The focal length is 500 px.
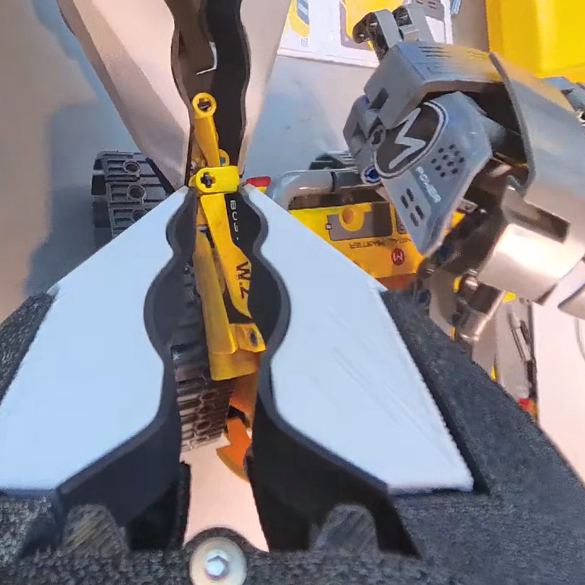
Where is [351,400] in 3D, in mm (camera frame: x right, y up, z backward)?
(8, -15, -78)

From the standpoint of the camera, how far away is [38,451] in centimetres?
6.5

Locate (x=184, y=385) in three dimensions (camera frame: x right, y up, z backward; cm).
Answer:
(-3.7, -3.0, -16.7)

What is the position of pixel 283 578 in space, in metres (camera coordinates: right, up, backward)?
(-0.002, -0.028, -0.054)

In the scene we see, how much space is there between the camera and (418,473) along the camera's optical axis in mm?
70

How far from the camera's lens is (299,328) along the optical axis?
0.292 ft

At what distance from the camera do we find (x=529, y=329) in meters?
0.376

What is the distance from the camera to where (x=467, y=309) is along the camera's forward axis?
0.141 m

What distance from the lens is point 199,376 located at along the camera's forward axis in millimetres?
167

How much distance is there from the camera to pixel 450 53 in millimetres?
134

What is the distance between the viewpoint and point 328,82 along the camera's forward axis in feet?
0.947

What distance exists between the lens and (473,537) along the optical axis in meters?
0.065
